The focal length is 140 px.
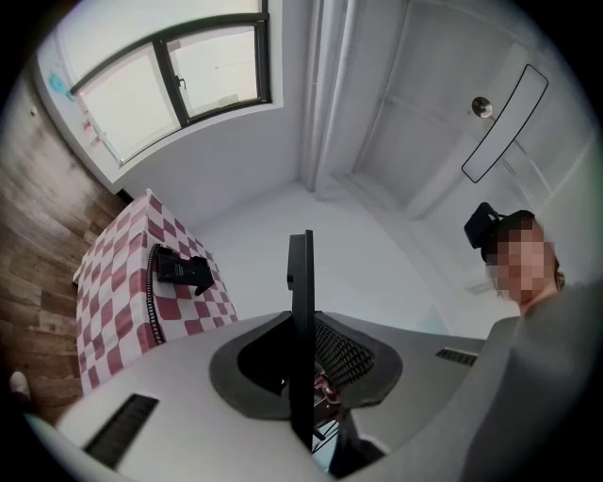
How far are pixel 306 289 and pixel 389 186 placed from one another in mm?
3045

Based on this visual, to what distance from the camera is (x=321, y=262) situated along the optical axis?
1560 mm

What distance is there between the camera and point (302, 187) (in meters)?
2.161

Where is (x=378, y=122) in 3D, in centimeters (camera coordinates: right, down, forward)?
(127.1, -194.3, 176.1)

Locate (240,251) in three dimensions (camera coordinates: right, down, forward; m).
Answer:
(-0.697, 0.130, 1.568)

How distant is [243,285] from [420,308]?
80.90 inches

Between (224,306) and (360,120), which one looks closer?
(224,306)

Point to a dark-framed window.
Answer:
(179,81)

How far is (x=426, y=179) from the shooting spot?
1.704 m

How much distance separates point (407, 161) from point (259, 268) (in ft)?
8.987

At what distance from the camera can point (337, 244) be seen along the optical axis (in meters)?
1.683

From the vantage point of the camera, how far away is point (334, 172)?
95.00 inches

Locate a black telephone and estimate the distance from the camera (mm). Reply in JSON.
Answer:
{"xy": [184, 272], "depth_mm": 374}

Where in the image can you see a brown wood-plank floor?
(37, 235)

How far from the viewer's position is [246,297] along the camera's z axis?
4.358 feet

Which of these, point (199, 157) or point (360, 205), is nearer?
point (199, 157)

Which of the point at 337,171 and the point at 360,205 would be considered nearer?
the point at 360,205

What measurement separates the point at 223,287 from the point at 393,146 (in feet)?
9.762

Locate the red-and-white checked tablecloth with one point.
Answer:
(113, 292)

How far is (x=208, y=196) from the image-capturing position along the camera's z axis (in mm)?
1531

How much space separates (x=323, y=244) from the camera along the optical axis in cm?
167.3
